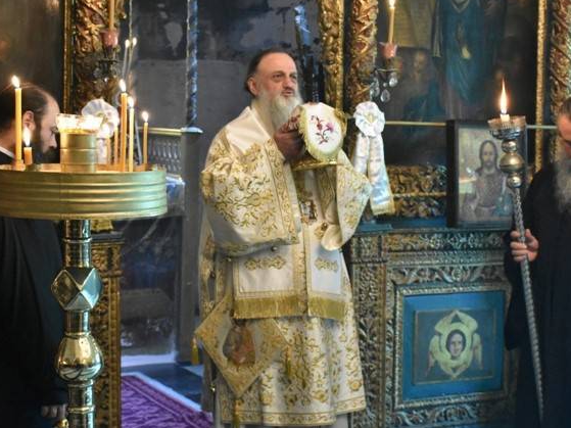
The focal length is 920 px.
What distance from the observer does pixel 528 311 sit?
391 centimetres

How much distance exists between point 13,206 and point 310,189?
2.11 metres

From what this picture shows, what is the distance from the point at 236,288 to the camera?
366 cm

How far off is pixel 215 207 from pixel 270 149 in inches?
13.1

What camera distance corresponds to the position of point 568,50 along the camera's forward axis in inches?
206

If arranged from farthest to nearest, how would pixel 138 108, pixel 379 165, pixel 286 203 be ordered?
pixel 138 108
pixel 379 165
pixel 286 203

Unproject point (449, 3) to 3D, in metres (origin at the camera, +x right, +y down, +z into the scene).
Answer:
(0.91, -1.16, 5.06)

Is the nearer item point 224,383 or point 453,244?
point 224,383

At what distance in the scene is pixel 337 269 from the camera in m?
3.80

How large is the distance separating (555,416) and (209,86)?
429cm

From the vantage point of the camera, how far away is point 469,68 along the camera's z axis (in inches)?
202

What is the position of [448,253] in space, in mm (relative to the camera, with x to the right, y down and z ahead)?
(908, 221, 5124)

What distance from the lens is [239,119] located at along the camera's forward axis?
150 inches

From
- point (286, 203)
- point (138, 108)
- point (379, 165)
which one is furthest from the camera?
point (138, 108)

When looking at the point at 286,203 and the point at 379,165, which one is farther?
the point at 379,165

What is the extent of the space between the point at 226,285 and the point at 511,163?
1.23m

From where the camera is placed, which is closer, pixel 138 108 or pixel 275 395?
pixel 275 395

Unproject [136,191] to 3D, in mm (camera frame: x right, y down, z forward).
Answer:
(-290, -44, 1782)

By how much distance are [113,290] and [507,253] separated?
5.87 ft

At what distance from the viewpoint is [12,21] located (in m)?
4.02

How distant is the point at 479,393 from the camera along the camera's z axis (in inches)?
207

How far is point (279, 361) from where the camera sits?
12.1ft

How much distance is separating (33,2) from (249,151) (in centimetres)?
127
